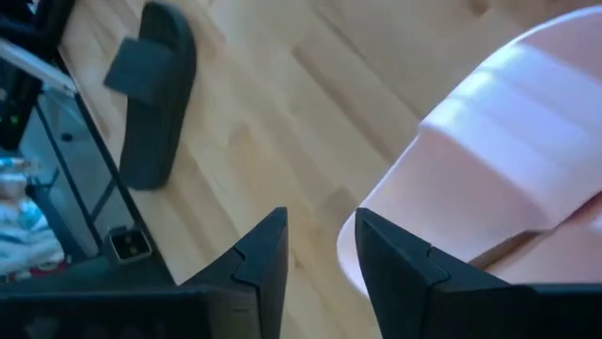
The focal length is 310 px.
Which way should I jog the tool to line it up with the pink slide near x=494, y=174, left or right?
right
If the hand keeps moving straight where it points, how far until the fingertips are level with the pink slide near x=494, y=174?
around 70mm
